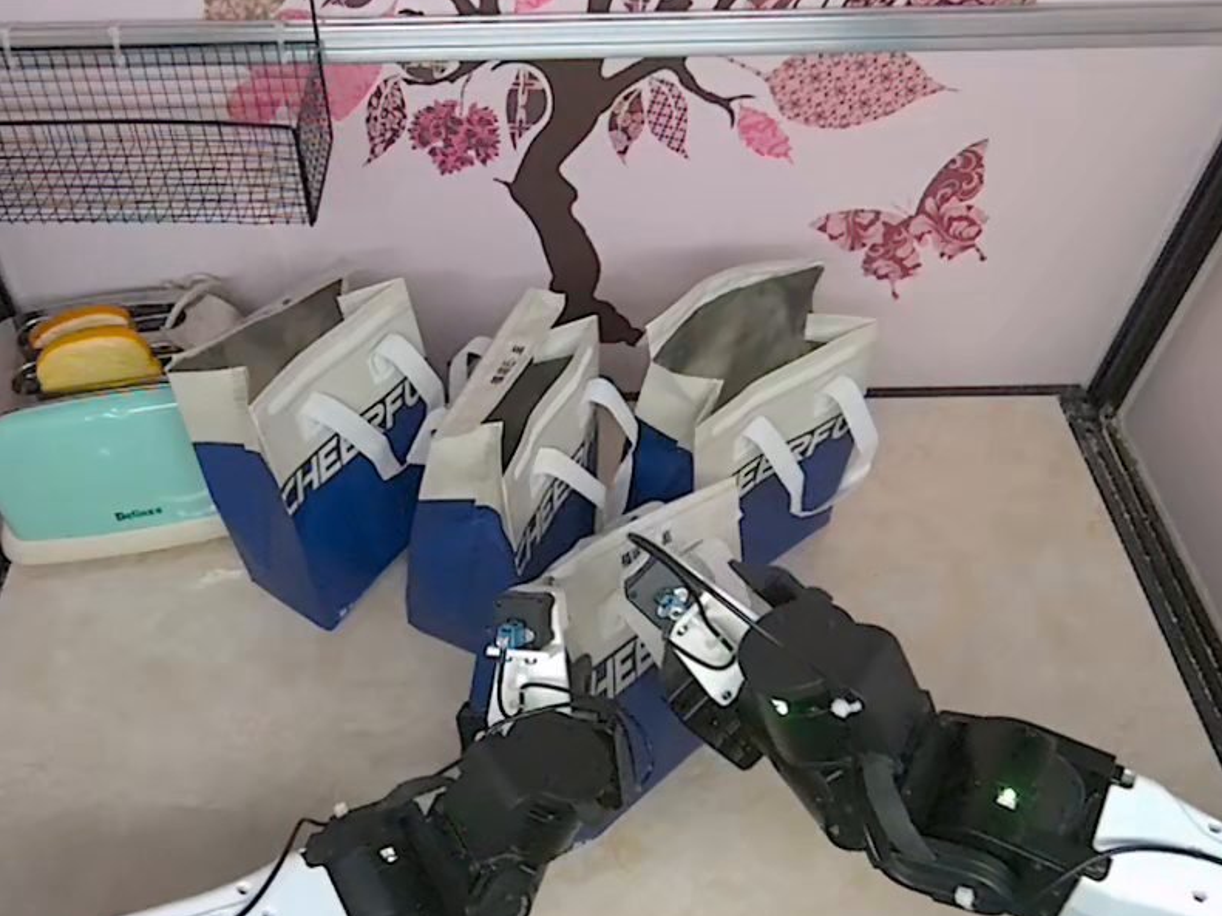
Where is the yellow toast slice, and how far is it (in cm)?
(84, 360), 99.7 cm
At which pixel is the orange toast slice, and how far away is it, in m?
(64, 320), 1.026 m
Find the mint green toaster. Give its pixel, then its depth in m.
(64, 473), 0.997 m
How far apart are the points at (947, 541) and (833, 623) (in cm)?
65.4
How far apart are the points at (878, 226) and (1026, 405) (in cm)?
28.9
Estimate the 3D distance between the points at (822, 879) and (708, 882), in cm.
9.2
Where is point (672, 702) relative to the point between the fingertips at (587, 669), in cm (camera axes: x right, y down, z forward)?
4.2, 0.0, -12.5
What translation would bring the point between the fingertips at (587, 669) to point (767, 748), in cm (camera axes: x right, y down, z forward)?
8.4, 1.5, -17.9
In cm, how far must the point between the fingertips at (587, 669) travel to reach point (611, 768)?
19.9
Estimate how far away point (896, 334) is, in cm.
119.8
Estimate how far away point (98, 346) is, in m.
0.99
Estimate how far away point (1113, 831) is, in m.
0.48
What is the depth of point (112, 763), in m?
0.97
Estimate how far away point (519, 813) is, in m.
0.55
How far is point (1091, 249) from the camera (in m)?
1.14
